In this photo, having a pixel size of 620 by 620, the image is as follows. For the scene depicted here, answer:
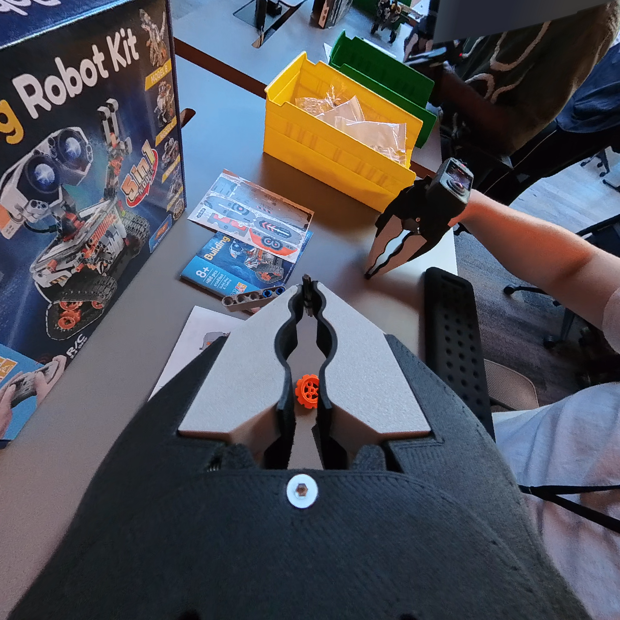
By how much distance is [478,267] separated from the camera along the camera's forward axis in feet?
5.96

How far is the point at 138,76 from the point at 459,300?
1.649ft

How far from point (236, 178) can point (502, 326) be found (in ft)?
5.88

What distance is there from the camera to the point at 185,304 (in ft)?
1.05

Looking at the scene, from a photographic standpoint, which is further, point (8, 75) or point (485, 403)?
point (485, 403)

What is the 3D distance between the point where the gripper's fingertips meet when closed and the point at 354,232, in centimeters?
36.5

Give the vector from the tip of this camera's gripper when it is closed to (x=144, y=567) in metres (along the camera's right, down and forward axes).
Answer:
(-0.026, 0.055, -0.111)

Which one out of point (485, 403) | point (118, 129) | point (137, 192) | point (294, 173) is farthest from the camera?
point (294, 173)

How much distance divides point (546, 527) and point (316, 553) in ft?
1.46

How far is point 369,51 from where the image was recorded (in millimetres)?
684

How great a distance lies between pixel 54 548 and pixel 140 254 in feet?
0.89

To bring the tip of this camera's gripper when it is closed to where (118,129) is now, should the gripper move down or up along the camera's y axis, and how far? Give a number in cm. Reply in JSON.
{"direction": "up", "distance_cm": 12.4}

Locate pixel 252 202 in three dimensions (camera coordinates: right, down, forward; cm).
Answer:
(-9.5, -17.7, 42.9)

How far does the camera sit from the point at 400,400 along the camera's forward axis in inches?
2.83

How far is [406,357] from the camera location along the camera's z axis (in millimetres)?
86

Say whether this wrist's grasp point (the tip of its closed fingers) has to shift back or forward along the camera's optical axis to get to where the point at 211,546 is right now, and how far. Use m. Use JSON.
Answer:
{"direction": "back", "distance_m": 0.109}

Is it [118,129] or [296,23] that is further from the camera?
[296,23]

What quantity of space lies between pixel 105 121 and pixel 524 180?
1369 millimetres

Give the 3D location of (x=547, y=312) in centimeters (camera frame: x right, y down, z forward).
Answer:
(167.7, 1.9, 183.7)

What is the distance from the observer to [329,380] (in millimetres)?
78

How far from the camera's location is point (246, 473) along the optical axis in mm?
53

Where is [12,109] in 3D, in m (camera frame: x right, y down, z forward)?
(-0.149, -0.101, 0.130)

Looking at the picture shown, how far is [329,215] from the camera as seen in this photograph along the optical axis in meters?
0.48

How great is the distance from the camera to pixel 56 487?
0.22 meters

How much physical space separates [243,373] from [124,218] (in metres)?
0.25

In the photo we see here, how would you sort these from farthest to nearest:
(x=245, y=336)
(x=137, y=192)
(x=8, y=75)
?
(x=137, y=192)
(x=8, y=75)
(x=245, y=336)

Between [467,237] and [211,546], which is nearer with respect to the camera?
[211,546]
